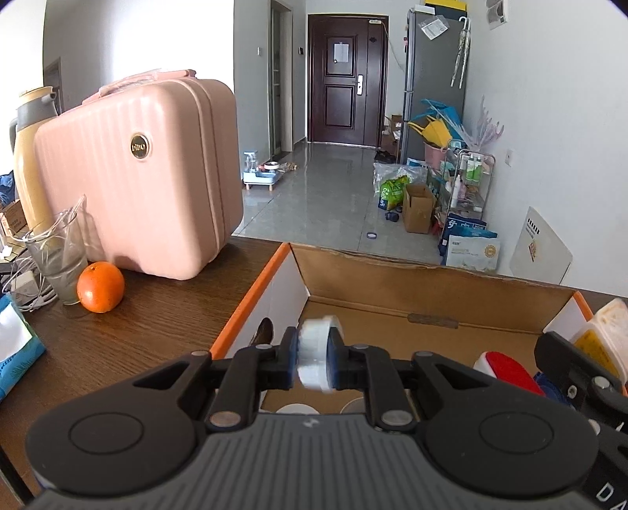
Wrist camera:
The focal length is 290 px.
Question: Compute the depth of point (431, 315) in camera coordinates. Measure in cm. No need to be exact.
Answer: 29

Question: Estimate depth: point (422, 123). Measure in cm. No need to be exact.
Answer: 223

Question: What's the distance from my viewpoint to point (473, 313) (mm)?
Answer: 274

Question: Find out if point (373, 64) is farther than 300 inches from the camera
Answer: No

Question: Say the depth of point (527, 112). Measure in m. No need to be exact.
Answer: 1.02

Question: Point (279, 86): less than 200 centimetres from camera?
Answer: No

